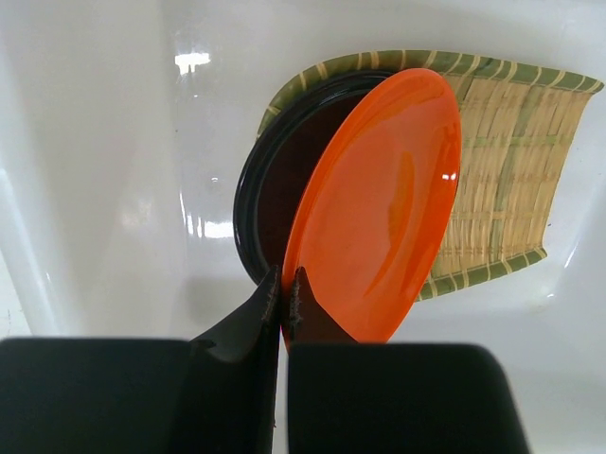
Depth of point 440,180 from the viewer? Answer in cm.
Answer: About 21.3 centimeters.
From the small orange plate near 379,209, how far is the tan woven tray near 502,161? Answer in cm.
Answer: approx 10.4 centimeters
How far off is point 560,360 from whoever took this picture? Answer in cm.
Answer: 31.3 centimeters from the camera.
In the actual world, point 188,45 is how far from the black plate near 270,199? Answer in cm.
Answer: Straight line: 9.5 centimeters.
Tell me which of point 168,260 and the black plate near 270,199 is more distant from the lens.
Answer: My answer is point 168,260.
